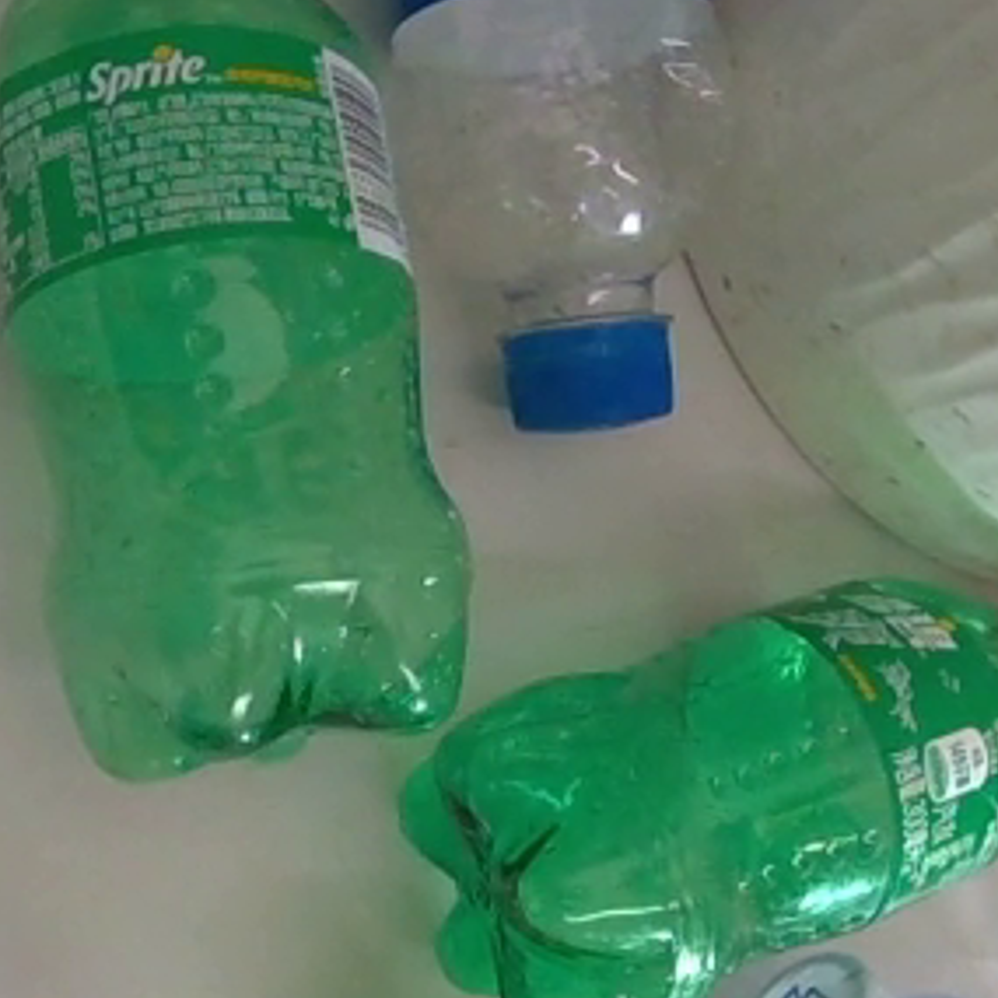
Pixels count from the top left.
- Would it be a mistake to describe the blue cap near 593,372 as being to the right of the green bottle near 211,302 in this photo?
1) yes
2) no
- 2
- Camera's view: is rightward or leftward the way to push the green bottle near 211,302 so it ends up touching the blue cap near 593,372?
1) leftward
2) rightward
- 2
